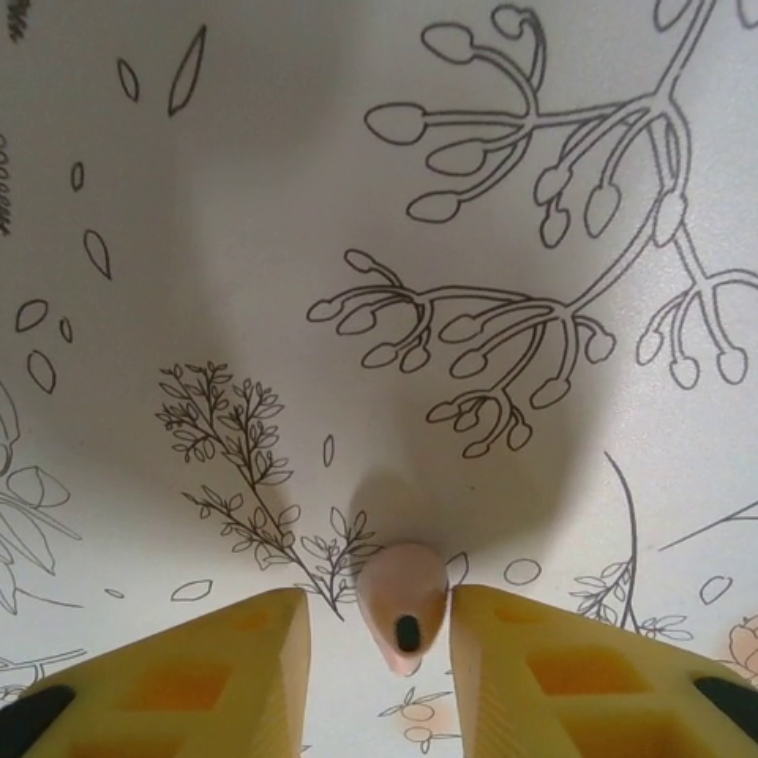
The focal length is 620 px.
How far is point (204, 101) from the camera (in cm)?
6.2
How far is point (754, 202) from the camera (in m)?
0.063
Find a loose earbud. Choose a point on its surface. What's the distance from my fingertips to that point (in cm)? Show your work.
Where the fingertips would meet: pixel (380, 613), depth ~ 9.3 cm
Loose earbud: pixel (403, 600), depth ~ 8.8 cm
Forward = object depth - fingertip depth = 8.8 - 9.3 = -0.5 cm
Right of the fingertips ~ 0.3 cm
Down from the fingertips ~ -0.4 cm
Distance = sqrt(forward**2 + right**2 + down**2) = sqrt((-0.5)**2 + 0.3**2 + (-0.4)**2) = 0.7 cm
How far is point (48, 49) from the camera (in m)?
0.060
